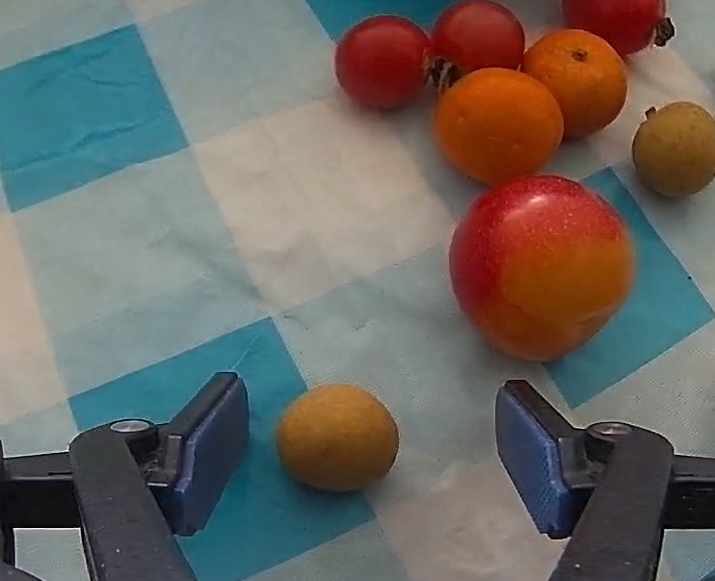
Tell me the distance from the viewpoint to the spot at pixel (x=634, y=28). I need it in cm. 20.5 centimeters
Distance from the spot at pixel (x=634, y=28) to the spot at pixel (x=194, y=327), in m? 0.160 meters
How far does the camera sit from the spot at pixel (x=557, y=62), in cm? 19.0 centimeters
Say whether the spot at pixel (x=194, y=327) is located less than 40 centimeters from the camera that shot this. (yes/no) yes
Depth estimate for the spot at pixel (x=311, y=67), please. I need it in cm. 21.1 centimeters
